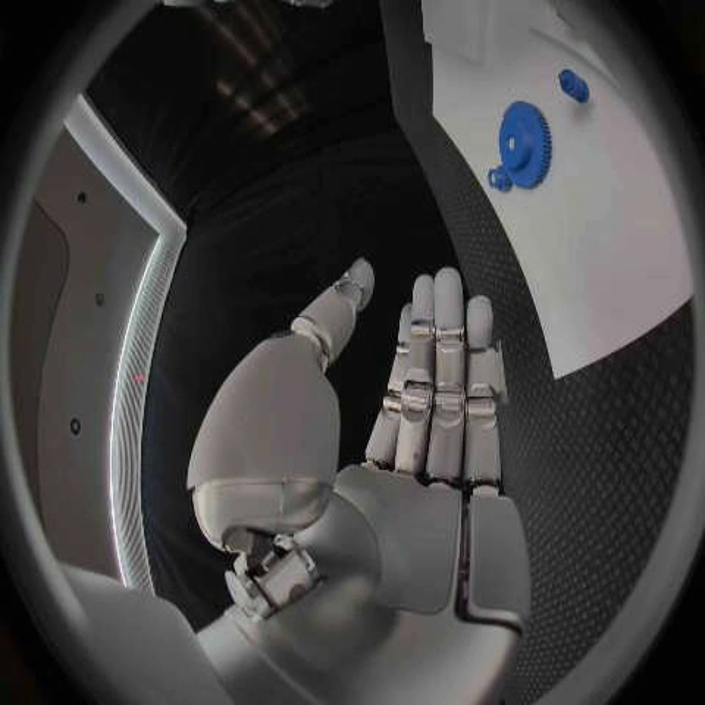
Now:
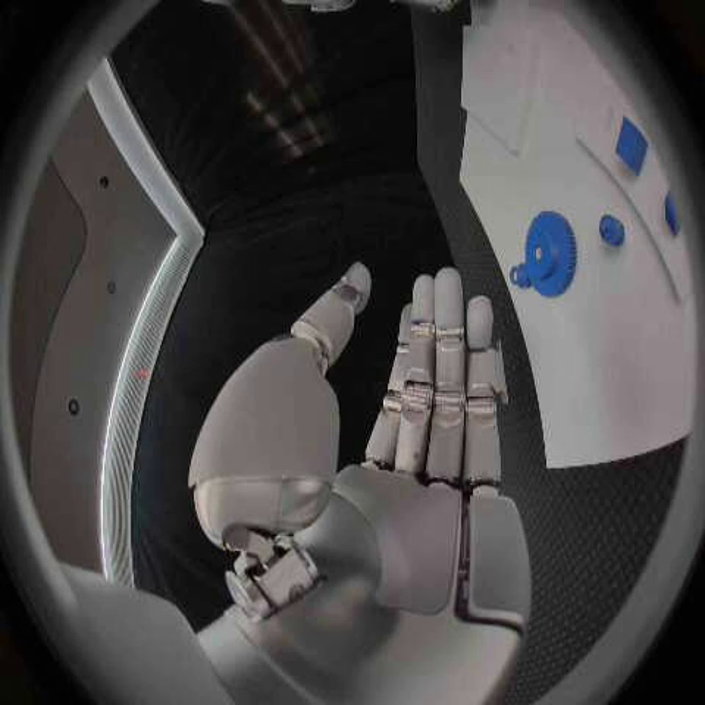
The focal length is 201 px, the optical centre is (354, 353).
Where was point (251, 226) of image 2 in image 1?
[233, 211]
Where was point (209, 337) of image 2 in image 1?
[201, 328]
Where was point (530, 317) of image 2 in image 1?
[516, 221]
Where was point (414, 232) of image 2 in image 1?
[398, 189]
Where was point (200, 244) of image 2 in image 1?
[183, 238]
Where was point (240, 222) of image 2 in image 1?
[221, 209]
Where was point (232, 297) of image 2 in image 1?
[220, 284]
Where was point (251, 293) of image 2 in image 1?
[238, 275]
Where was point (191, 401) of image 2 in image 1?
[190, 396]
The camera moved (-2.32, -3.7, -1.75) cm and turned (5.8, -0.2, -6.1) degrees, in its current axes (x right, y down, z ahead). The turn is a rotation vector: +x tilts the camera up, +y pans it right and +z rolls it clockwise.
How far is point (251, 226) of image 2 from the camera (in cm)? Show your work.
Same point in image 1: (233, 211)
Lens distortion: too large to triangulate
Depth by eye ≈ 116.9 cm
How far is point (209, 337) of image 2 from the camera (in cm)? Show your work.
Same point in image 1: (201, 328)
Lens distortion: too large to triangulate
Depth by eye ≈ 99.5 cm
